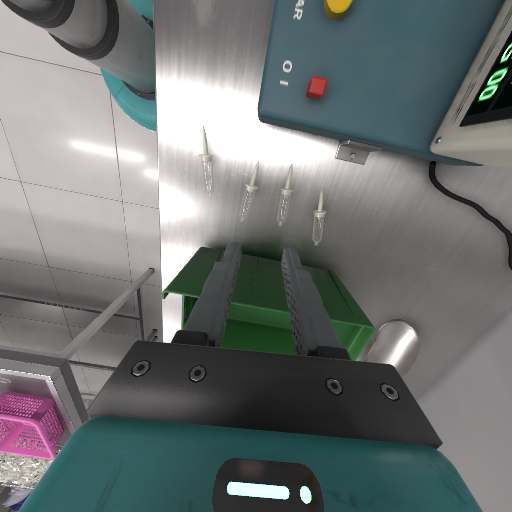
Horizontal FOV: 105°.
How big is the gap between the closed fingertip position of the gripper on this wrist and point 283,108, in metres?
0.144

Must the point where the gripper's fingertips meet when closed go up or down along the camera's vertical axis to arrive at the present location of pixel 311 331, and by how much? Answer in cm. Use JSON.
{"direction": "down", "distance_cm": 3.4}

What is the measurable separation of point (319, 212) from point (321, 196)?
0.021m

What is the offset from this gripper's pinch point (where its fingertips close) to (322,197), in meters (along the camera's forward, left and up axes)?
(0.095, -0.085, 0.077)

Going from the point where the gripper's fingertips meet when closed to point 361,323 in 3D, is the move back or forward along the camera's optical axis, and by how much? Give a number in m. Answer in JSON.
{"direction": "forward", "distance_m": 0.046}

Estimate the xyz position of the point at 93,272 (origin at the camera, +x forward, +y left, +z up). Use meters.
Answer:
(1.446, 1.207, -0.123)

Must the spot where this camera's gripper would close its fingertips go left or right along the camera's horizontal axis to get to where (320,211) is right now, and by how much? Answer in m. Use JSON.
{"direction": "right", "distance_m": 0.085}

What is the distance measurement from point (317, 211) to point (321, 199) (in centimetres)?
1.7

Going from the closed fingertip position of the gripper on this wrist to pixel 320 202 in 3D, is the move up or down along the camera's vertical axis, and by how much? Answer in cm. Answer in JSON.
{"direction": "up", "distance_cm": 7.1}

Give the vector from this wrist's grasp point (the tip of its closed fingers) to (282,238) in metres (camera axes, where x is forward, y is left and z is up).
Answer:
(0.135, -0.036, 0.025)

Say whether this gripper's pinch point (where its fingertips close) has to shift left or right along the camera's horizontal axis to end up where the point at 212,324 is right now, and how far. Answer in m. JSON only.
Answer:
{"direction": "left", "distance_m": 0.023}

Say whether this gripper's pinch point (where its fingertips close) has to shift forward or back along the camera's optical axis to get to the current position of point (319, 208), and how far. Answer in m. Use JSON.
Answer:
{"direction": "forward", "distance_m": 0.102}

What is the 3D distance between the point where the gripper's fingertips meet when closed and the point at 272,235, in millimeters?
139

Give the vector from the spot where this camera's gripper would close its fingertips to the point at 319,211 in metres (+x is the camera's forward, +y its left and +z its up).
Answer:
(0.103, -0.083, 0.060)

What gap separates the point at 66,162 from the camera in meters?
1.115

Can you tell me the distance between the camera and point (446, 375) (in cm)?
42.7

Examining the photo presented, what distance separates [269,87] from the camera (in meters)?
0.182

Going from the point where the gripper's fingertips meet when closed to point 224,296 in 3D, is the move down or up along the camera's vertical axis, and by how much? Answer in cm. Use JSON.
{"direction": "down", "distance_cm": 2.3}

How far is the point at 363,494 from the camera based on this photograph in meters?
0.035
